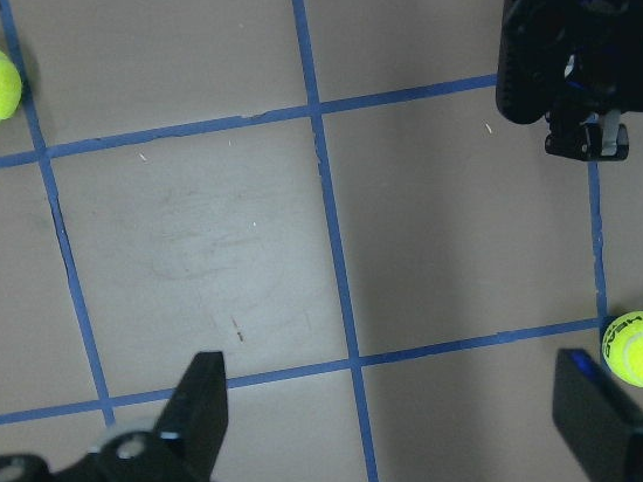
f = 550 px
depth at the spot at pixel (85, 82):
19 inches
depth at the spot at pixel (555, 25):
10 inches
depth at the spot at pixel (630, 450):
4 inches
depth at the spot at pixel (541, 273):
20 inches
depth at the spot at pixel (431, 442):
22 inches
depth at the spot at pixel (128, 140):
19 inches
